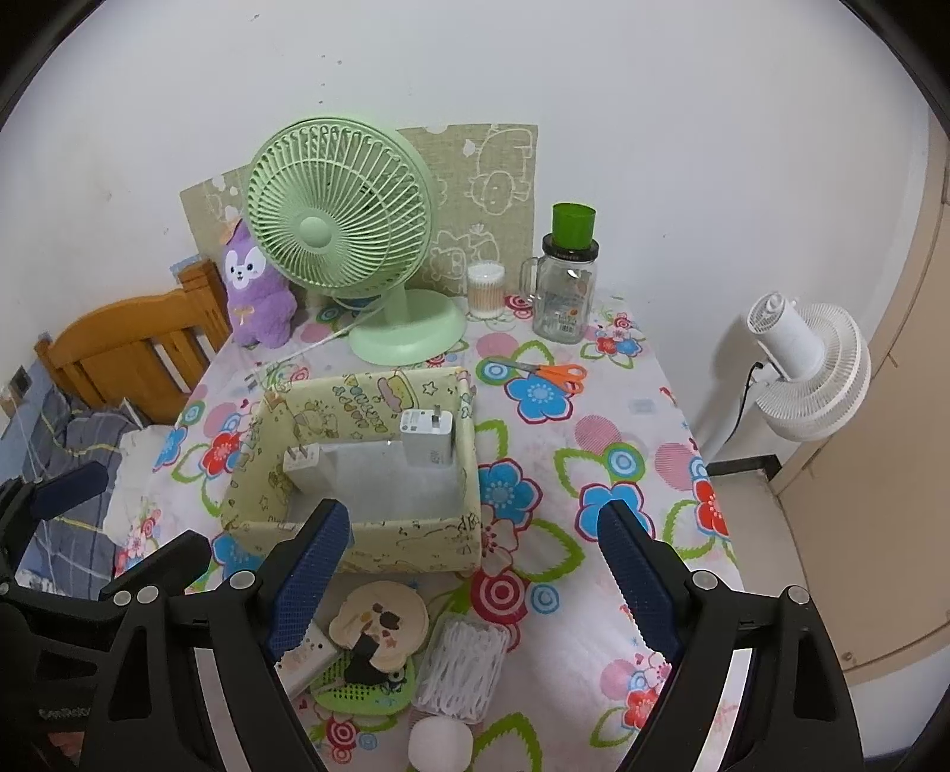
### If the purple plush rabbit slid steadily rightward across the picture while the swab jar stayed put, would their side-to-side gap shrink at first?
Yes.

### Considering only the green desk fan and the swab jar, is the green desk fan in the background or the foreground?
The foreground.

### Suppose a light puff of air blows the swab jar slightly toward the camera's right. Do the swab jar and the purple plush rabbit end up further apart or closer together?
Further apart.

